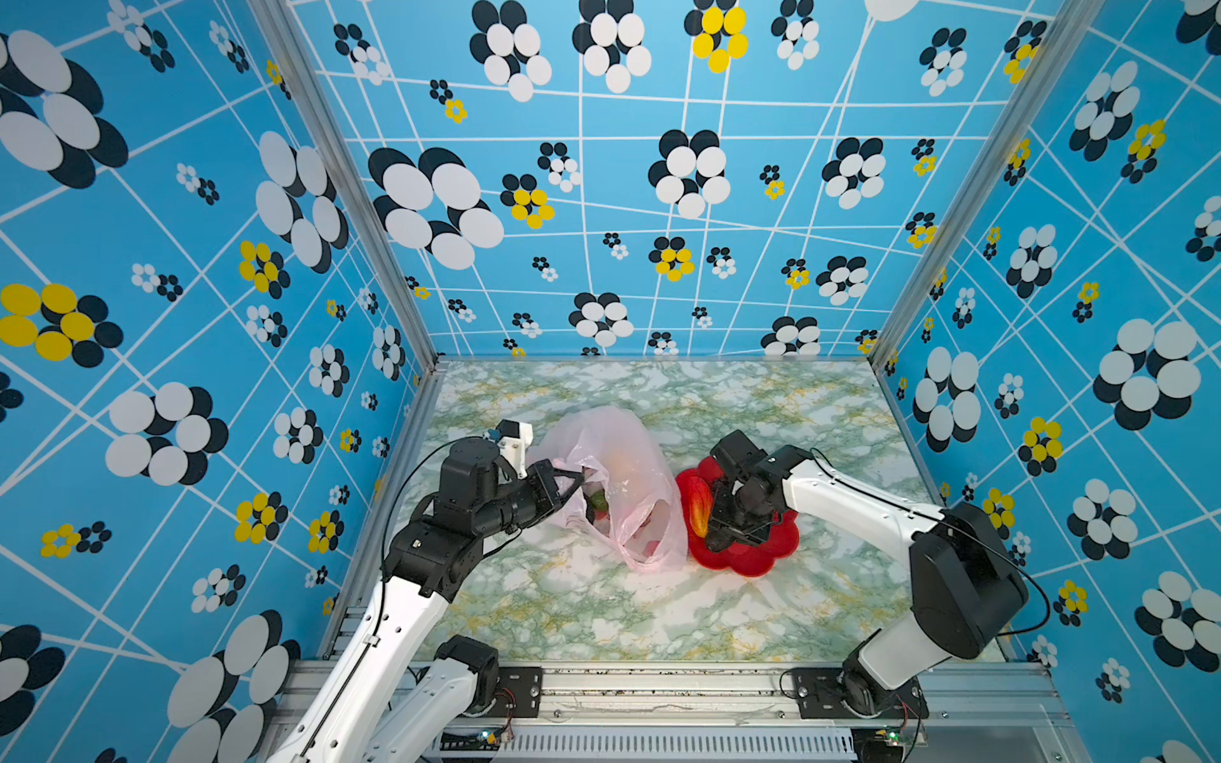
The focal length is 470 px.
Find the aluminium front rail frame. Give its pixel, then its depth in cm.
(590, 713), 74.0 cm
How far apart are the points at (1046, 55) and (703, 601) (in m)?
1.047
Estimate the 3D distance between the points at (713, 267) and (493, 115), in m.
0.536
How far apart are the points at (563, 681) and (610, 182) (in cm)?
91.4
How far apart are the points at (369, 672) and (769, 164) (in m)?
0.984
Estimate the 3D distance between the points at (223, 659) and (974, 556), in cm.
95.6
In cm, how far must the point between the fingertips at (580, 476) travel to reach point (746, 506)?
26.1
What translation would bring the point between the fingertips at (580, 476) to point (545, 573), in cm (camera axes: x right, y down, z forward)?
-8.3, 21.0, 17.1
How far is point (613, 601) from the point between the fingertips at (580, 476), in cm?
28.9
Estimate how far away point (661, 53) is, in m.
0.766
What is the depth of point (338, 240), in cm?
89.1
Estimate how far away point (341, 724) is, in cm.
40.4
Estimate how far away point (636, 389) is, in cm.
116.8
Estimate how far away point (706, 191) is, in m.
0.937
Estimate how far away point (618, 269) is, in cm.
107.0
